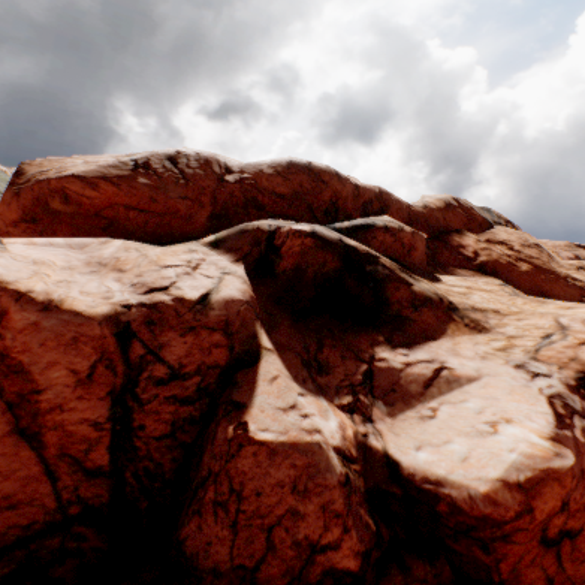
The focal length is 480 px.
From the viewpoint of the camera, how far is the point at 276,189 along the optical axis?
84.7ft

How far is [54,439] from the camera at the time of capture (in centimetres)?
1438

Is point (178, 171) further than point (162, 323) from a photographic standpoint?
Yes

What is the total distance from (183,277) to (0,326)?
235 inches

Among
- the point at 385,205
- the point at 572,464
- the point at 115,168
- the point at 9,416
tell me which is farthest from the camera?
the point at 385,205

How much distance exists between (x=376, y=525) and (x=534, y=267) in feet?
77.8

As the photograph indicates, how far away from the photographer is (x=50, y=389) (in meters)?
14.2

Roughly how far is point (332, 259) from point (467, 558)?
11.6 metres

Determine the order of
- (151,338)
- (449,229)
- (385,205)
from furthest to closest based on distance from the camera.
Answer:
1. (449,229)
2. (385,205)
3. (151,338)

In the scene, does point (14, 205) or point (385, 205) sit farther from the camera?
point (385, 205)

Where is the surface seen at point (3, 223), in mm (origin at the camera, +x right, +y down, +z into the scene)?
(-14876, -3651, 25059)

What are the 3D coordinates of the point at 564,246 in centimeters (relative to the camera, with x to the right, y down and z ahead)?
(2594, -451, 4441)

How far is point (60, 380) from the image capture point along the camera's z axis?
46.7 ft

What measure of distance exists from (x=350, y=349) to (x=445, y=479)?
5.98 metres

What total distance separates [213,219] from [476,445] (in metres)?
17.1

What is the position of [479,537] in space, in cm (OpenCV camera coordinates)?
(473, 611, 1245)

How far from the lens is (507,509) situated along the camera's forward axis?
481 inches

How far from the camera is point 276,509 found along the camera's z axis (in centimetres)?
1289

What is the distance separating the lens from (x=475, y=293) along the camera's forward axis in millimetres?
23785

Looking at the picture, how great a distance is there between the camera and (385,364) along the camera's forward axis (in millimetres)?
17567

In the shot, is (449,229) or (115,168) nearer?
(115,168)

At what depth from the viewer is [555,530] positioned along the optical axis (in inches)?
511

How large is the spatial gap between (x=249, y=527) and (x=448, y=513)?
17.0 ft
